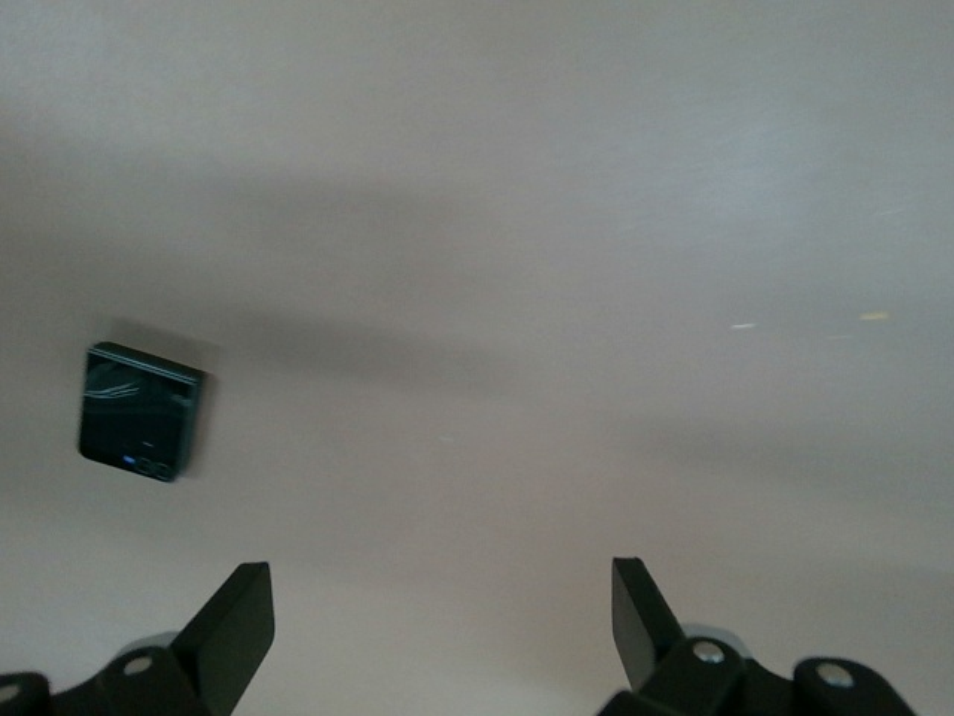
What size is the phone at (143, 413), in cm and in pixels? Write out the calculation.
Physical size ≈ 7.6 cm
Edges: (82, 395), (195, 429)
Size in the image = sqrt((195 - 82)^2 + (429 - 395)^2) = 118 px
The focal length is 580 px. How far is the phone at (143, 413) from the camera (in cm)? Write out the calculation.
Depth = focal length * physical size / size in the image = 580 * 7.6 / 118 = 37.4 cm
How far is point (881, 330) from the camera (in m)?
0.361
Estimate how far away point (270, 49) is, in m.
0.328
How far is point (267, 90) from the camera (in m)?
0.334
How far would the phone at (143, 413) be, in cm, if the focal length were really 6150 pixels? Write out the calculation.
Depth = focal length * physical size / size in the image = 6150 * 7.6 / 118 = 396.1 cm
